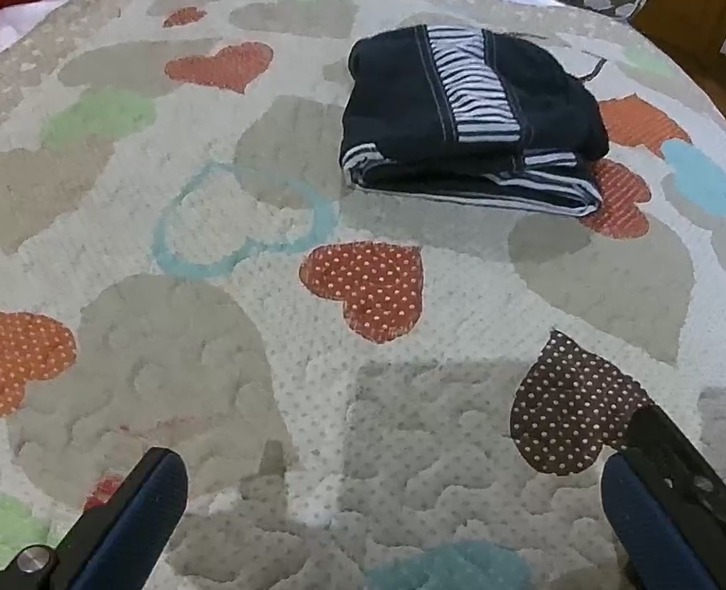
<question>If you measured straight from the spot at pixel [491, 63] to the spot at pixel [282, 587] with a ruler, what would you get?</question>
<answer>About 0.308 m</answer>
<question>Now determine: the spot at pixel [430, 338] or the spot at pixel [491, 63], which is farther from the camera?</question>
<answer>The spot at pixel [491, 63]</answer>
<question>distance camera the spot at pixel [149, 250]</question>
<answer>About 0.239 m</answer>
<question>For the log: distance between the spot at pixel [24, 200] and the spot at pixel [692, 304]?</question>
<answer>About 0.423 m</answer>
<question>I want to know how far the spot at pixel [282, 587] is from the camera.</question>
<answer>About 0.151 m</answer>
